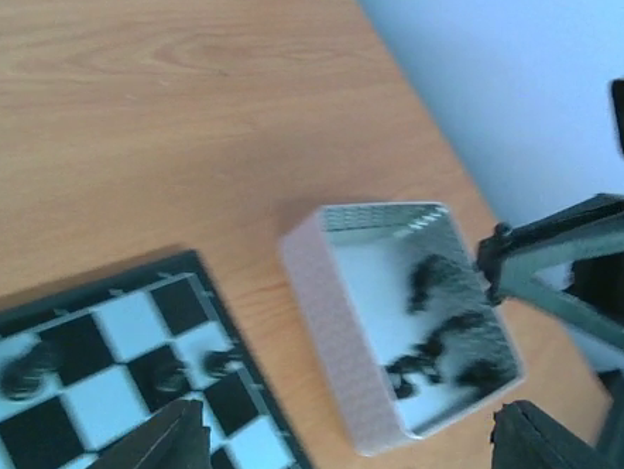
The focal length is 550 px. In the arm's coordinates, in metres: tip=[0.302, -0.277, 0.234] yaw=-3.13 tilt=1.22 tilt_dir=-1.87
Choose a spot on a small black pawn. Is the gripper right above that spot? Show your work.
Small black pawn: pixel (20, 380)
Going straight down, the gripper lands: below the image
Gap right in the image ≈ -0.026 m
Gap up in the image ≈ 0.068 m
Image right, in the arm's axes = (cos(yaw), sin(yaw)) = (cos(-3.13), sin(-3.13)) = (-1.000, -0.012)
Image up, in the arm's axes = (-sin(yaw), cos(yaw)) = (0.012, -1.000)
Move = gap right * image right + gap up * image up = -0.026 * (-1.000, -0.012) + 0.068 * (0.012, -1.000) = (0.027, -0.068) m
Goal = tip + move = (0.302, -0.277) + (0.027, -0.068) = (0.329, -0.345) m
Distance to move = sqrt(0.027^2 + (-0.068)^2) = 0.073 m
Lined up (within 0.02 m)? 0.073 >= 0.02, so no
